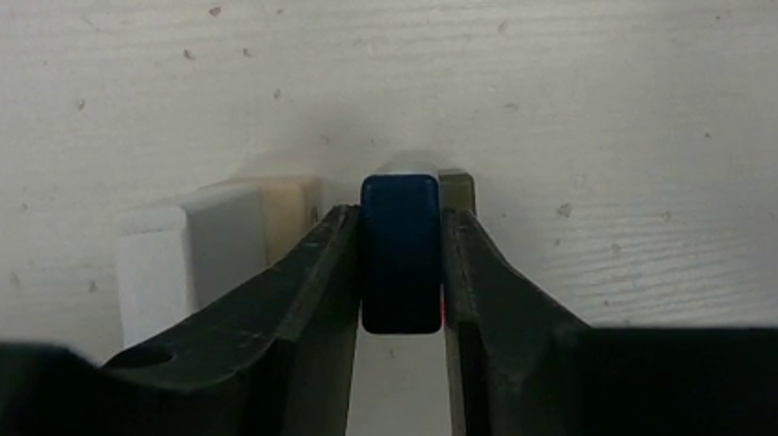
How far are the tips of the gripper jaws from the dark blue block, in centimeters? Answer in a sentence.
I'd put it at 0.9 cm.
